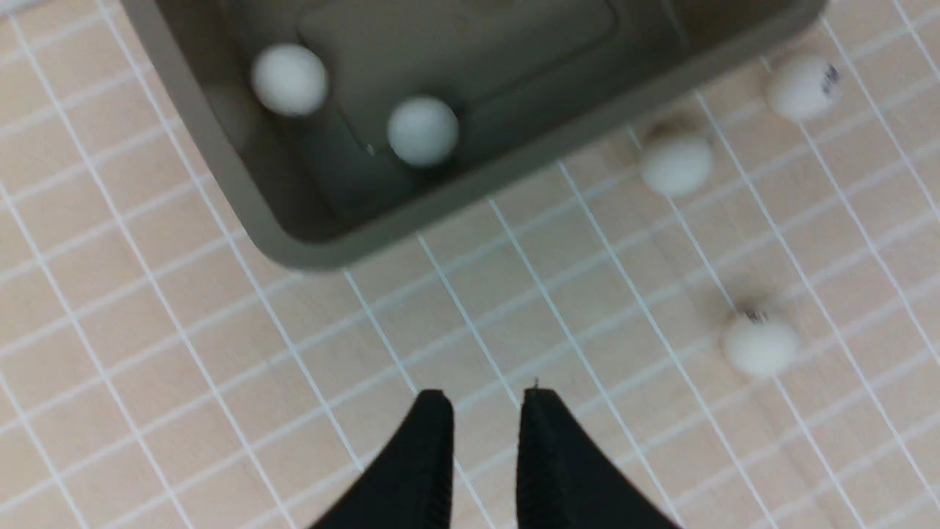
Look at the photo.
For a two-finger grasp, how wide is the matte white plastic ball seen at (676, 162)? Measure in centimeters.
About 4.1 cm.
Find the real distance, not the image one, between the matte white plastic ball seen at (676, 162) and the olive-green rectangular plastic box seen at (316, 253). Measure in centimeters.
Approximately 20.4 cm.
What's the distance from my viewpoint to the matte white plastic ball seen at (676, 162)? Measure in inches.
The matte white plastic ball seen at (676, 162) sits about 14.5 in away.
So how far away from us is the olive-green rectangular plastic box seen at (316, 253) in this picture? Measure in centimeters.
Depth: 29.3 cm.
